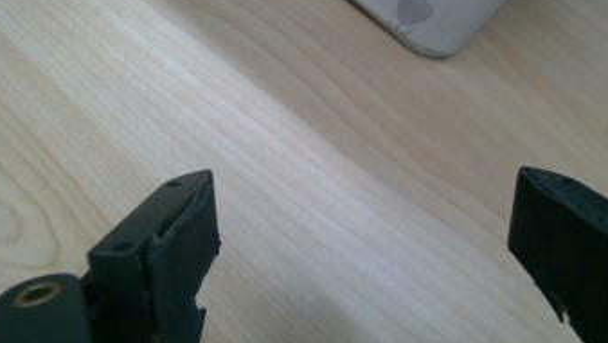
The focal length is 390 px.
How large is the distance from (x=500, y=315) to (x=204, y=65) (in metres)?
0.16

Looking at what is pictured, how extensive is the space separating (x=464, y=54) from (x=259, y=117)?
0.424ft

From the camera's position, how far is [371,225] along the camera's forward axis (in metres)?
0.15

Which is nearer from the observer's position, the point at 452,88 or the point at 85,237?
the point at 85,237

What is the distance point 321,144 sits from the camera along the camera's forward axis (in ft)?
0.54

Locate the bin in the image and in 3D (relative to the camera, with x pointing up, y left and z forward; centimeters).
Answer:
(420, 0), at (8.2, -5.6, 18.2)

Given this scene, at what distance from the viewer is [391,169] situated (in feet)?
0.55

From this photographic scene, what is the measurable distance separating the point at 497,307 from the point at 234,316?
0.10 metres

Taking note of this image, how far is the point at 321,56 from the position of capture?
0.613ft

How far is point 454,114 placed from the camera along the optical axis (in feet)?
0.63

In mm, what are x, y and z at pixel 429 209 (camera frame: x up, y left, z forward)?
(-16, -54, 165)

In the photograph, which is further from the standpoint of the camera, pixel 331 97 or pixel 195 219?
pixel 331 97

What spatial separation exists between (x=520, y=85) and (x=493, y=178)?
0.237 ft

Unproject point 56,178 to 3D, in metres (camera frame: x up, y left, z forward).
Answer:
(-0.002, 0.081, 0.135)

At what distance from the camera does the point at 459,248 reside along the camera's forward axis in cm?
16.1

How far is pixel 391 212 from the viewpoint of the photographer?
0.525ft

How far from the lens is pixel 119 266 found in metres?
0.06
